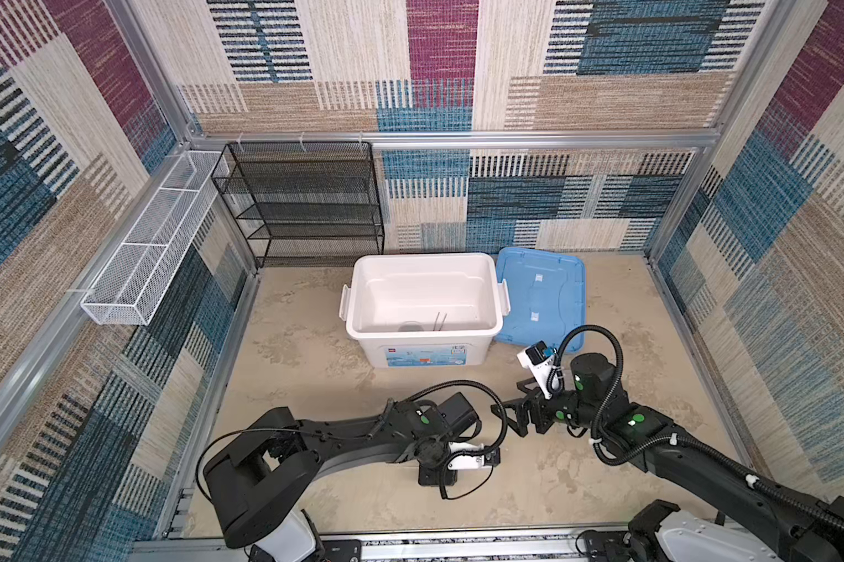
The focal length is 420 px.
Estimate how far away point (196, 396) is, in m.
0.97
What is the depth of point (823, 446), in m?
0.73
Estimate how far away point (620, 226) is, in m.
1.22
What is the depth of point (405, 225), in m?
1.19
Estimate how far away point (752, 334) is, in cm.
89.9
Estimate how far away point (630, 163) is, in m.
1.07
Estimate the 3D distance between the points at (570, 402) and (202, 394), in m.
0.84
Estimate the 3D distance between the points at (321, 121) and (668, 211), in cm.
93.8
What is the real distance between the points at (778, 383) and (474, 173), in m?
0.80
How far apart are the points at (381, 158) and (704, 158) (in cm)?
78.4
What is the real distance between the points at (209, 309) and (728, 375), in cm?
126.2
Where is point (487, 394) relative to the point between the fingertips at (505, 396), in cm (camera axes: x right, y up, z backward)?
-4.5, 2.4, 9.2
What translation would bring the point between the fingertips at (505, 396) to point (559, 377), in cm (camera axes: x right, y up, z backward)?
8.0, 5.3, 8.8
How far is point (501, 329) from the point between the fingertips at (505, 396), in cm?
14.0
